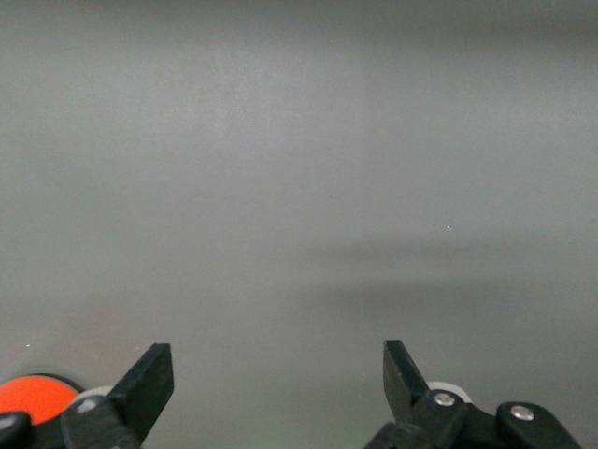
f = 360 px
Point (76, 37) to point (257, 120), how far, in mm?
roughly 281 mm
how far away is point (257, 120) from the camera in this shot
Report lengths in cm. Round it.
roughly 53 cm
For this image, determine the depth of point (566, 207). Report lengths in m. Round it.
roughly 0.56 m
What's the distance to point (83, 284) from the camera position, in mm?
roughly 582 mm
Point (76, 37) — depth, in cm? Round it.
roughly 51 cm
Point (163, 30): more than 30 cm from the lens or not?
yes
